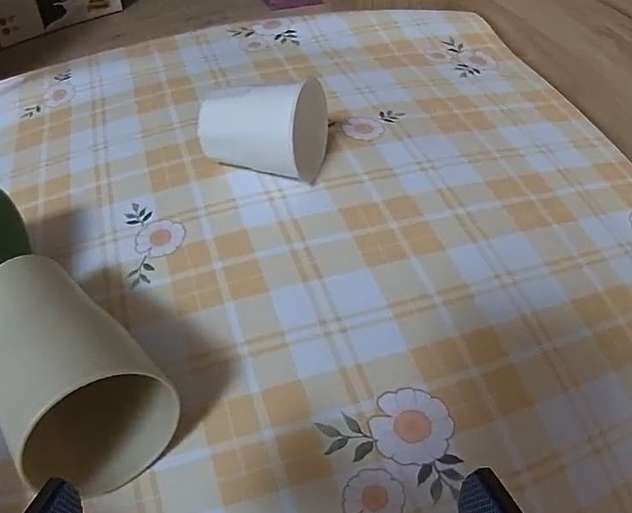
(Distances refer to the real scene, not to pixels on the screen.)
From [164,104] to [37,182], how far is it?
0.120 meters

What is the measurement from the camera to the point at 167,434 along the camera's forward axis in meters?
0.212

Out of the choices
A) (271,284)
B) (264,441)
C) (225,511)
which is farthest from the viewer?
(271,284)

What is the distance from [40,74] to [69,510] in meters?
0.473

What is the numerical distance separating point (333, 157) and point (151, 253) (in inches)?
5.47

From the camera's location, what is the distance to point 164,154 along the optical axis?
14.32 inches

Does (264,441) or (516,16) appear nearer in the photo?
(264,441)

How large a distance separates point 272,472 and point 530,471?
119 mm

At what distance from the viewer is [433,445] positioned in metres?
0.225

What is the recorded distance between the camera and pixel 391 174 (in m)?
0.350

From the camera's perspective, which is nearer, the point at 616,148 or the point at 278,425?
the point at 278,425

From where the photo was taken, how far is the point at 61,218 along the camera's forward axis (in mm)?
323

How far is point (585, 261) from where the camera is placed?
0.305 metres

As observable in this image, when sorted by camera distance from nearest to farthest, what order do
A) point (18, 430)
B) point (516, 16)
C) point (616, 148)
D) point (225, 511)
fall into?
point (18, 430), point (225, 511), point (616, 148), point (516, 16)

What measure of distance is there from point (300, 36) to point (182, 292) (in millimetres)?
320

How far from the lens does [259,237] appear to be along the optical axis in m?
0.308

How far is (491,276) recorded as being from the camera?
0.293m

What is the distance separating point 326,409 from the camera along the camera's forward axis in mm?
237

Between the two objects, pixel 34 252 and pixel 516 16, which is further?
pixel 516 16

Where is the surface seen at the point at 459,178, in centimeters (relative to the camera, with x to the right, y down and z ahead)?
(9.6, -5.4, 35.0)

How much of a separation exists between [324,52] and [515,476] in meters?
0.391

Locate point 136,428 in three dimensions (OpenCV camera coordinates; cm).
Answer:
(-7.9, 7.5, 21.7)

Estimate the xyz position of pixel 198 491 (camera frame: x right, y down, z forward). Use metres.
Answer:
(-0.050, 0.099, 0.208)
